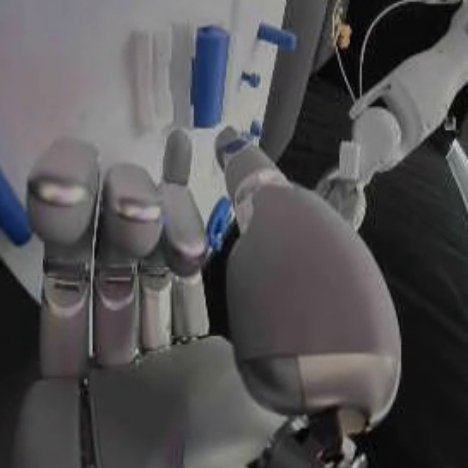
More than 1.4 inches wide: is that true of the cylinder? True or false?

False

